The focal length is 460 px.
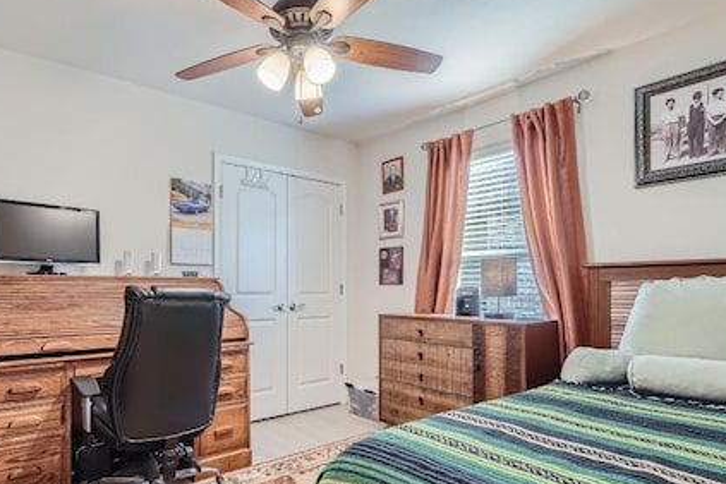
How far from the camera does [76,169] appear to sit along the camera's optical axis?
279 cm

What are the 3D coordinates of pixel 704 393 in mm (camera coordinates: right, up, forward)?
(1293, -597, 1898)

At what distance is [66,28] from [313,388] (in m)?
3.22

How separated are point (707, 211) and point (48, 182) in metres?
3.75

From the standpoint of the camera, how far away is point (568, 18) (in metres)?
2.64

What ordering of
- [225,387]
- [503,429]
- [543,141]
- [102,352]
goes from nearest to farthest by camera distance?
[503,429]
[102,352]
[225,387]
[543,141]

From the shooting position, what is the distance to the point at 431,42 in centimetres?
281

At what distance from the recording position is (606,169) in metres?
3.06

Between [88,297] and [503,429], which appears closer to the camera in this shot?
[503,429]

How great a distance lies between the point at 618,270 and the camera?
2775mm

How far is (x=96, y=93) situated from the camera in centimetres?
294

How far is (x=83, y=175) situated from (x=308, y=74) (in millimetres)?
1793

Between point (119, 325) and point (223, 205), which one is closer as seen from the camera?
point (119, 325)

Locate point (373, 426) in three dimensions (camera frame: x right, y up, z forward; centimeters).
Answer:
(7, -149, 359)

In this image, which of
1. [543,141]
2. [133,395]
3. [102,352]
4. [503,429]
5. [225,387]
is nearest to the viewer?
[503,429]

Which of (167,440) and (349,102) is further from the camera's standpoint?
(349,102)

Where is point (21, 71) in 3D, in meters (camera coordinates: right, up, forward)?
(-2.06, 1.02, 2.62)

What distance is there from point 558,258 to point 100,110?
3126mm

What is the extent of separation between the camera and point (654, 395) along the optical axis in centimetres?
200

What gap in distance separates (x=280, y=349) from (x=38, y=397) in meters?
2.11

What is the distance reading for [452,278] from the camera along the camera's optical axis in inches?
145

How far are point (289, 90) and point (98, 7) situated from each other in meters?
1.33

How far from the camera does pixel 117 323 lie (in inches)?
93.4
